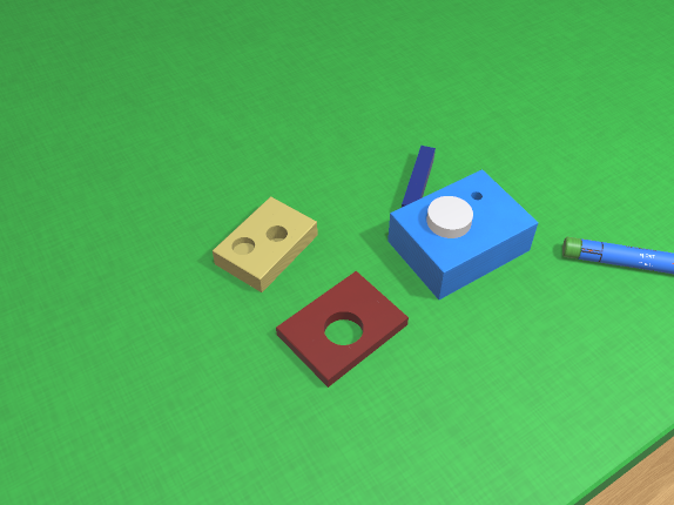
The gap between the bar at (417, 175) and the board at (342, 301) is 6.6 cm.
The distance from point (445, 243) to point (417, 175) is 8.4 cm.
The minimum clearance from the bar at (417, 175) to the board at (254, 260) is 6.3 cm.
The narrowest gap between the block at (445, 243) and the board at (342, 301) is 3.0 cm.
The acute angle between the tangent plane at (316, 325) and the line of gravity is 90 deg.
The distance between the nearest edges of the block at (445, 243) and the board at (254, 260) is 5.1 cm.
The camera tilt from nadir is 39 deg.
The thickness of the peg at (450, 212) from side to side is 3.0 cm.
